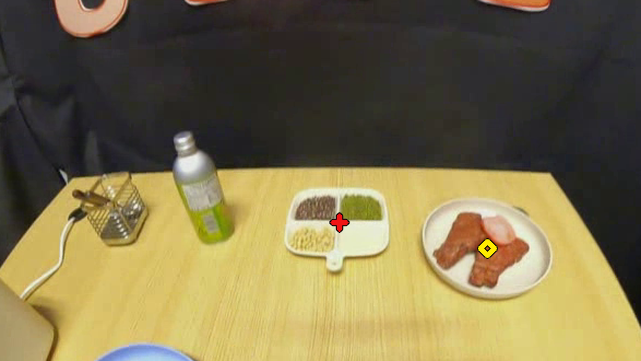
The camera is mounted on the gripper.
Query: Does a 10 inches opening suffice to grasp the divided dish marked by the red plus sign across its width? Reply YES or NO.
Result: YES
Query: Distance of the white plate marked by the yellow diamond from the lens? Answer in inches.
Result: About 19.0 inches
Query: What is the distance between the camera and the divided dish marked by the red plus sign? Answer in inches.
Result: About 22.3 inches
